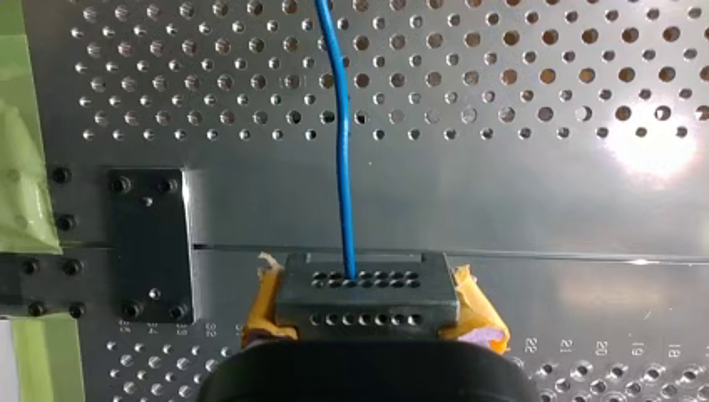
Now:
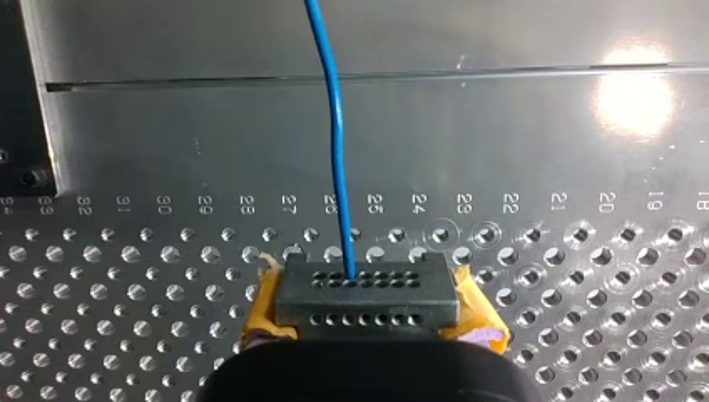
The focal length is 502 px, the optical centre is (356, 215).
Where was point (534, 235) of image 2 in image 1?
[547, 368]
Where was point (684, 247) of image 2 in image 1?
[660, 382]
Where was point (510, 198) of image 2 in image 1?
[531, 342]
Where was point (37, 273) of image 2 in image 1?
[168, 377]
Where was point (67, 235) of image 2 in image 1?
[194, 350]
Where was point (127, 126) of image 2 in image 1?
[250, 276]
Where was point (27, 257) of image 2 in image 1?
[162, 364]
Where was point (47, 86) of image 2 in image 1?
[194, 246]
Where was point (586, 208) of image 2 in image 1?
[586, 352]
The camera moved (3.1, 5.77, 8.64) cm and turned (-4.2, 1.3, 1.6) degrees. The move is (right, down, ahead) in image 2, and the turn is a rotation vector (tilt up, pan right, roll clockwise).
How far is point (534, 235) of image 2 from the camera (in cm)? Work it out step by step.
Match in image 1: (547, 368)
Lens distortion: small
With the camera's turn undone = (547, 368) rotated by (4.2, -1.3, -1.6) degrees = (534, 322)
Parallax in y = 322 − 235 = 87 px
Pixels from centre = 322 − 215 = 107 px
Depth = (focal length × move down − pixels from centre × move ahead) ÷ parallax = (502 × 5.77 − 107 × 8.64) ÷ 87 = (2896.54 − 924.48) ÷ 87 = 1972.06 ÷ 87 = 22.7 cm
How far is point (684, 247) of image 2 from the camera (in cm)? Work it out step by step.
Match in image 1: (660, 382)
Lens distortion: small
With the camera's turn undone = (660, 382) rotated by (4.2, -1.3, -1.6) degrees = (643, 332)
Parallax in y = 332 − 247 = 85 px
Pixels from centre = 332 − 215 = 117 px
Depth = (focal length × move down − pixels from centre × move ahead) ÷ parallax = (502 × 5.77 − 117 × 8.64) ÷ 85 = (2896.54 − 1010.88) ÷ 85 = 1885.66 ÷ 85 = 22.2 cm
